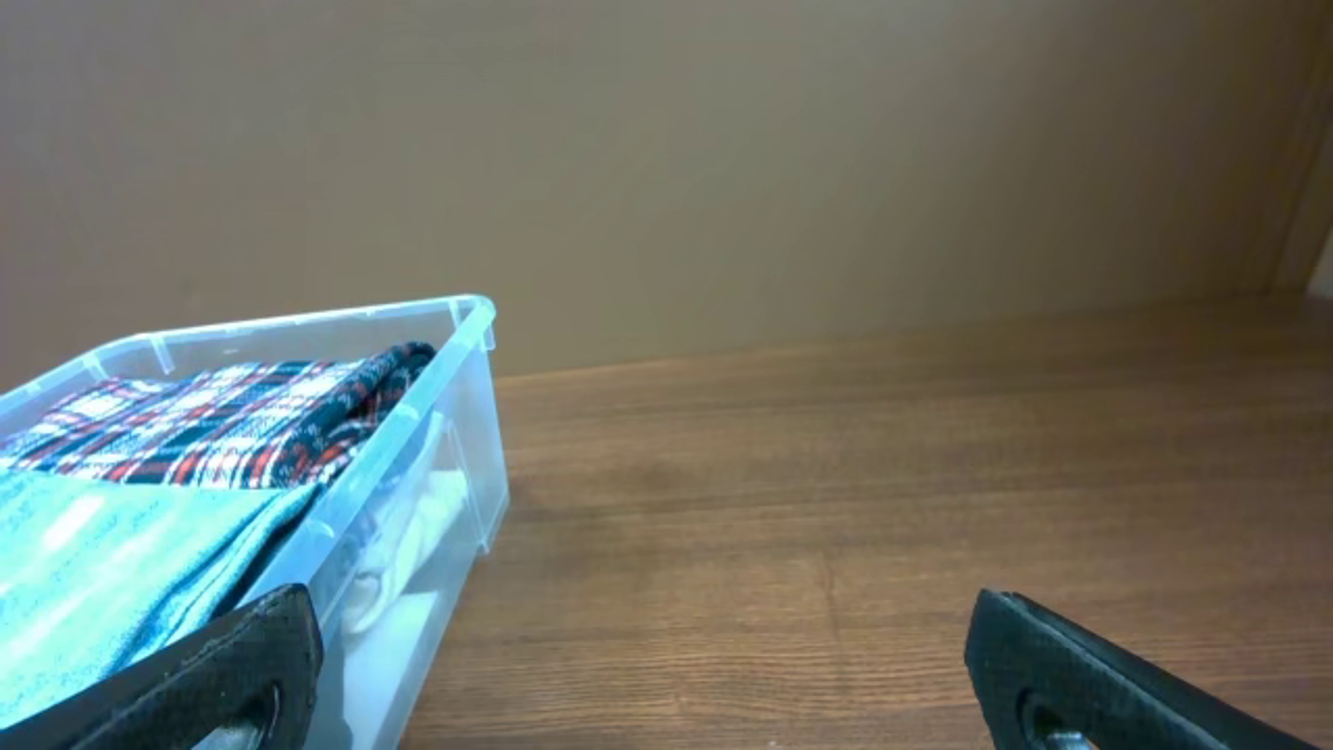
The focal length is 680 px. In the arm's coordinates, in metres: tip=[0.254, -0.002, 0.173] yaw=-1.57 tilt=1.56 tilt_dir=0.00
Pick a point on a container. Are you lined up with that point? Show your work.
Container: at (448, 446)
Where the gripper would land if lowered vertically: below the picture
Error right in the picture ≈ -0.125 m
Error up in the picture ≈ 0.229 m
Picture right, in the arm's axes = (cos(yaw), sin(yaw)) = (cos(-1.57), sin(-1.57)) = (0.001, -1.000)
Picture up, in the arm's axes = (-sin(yaw), cos(yaw)) = (1.000, 0.001)
Move = error right * picture right + error up * picture up = -0.125 * (0.001, -1.000) + 0.229 * (1.000, 0.001) = (0.229, 0.125) m
New position = tip + move = (0.254, -0.002) + (0.229, 0.125) = (0.483, 0.123) m
Distance to move = sqrt(0.229^2 + 0.125^2) = 0.261 m
Lined up (within 0.02 m)? 0.261 >= 0.02, so no
